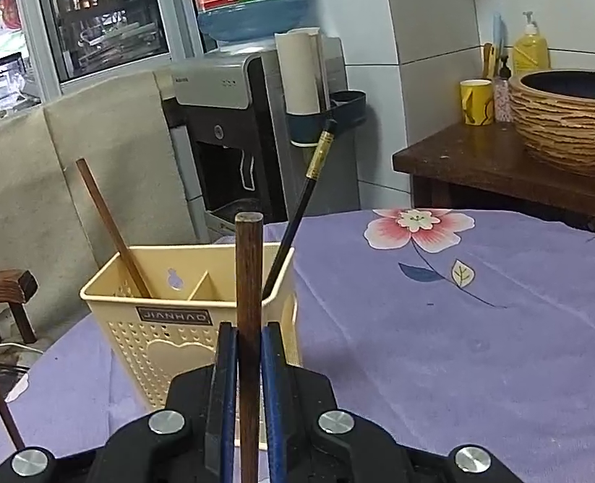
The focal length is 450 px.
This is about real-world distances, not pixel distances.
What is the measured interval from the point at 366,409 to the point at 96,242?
0.91 m

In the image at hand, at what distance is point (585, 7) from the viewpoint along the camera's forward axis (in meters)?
0.80

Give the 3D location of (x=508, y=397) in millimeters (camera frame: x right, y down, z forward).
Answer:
(182, 132, 332)

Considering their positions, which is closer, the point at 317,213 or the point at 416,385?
the point at 416,385

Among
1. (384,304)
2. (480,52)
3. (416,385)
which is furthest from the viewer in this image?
(480,52)

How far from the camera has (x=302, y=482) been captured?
0.231ft

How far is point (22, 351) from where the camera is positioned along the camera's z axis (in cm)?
63.1

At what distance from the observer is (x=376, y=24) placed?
2.867ft

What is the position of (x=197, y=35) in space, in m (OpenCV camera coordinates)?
(-0.265, -0.564, 1.102)

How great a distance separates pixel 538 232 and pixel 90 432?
22.95 inches

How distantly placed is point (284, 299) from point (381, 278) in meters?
0.26

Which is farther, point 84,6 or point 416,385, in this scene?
point 84,6

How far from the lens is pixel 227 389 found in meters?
0.09

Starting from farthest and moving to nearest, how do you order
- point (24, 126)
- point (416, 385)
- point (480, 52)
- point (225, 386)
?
point (480, 52) → point (24, 126) → point (416, 385) → point (225, 386)

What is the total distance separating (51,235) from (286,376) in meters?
1.05

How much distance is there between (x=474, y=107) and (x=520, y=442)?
90.9cm

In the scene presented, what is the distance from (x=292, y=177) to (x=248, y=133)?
0.14 metres

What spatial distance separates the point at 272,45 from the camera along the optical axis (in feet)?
2.85

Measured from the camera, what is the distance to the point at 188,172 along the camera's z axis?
1169 mm

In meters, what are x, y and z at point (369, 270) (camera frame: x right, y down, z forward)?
(0.088, 0.035, 0.537)

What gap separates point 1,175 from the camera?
0.85 metres

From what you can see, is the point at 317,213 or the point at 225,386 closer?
the point at 225,386

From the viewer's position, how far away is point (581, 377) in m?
0.32
